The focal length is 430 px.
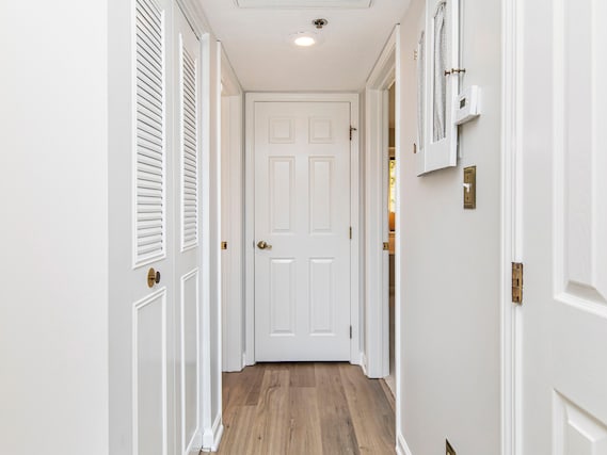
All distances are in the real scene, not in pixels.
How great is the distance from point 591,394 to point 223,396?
2471 millimetres

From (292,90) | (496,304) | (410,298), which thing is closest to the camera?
(496,304)

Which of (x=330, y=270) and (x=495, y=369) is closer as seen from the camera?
(x=495, y=369)

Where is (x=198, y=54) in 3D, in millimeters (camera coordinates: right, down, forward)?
(-496, -821, 2054)

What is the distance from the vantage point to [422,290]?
1.81 metres

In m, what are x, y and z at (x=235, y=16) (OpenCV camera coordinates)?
(-0.33, -1.01, 2.06)

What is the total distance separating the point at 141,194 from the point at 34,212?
0.30m

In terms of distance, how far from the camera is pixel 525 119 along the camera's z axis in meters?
0.96

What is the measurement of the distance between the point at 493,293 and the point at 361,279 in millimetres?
2295

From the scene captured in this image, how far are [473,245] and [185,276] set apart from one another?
3.70 feet

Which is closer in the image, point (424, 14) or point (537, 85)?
point (537, 85)

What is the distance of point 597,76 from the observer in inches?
28.6

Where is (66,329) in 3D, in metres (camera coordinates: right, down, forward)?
(-0.56, 0.24, 1.03)

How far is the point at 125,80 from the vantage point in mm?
1133

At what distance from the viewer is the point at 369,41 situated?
2.37 m

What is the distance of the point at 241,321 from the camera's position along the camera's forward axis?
3290mm

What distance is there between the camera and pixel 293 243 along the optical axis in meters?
3.44

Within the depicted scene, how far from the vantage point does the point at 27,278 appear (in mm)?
1031

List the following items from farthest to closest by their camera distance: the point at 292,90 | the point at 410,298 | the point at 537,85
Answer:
the point at 292,90 → the point at 410,298 → the point at 537,85

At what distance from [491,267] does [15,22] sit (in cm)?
133

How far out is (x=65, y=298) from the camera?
103cm

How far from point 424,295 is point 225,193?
1.91 metres

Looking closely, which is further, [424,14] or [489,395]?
[424,14]
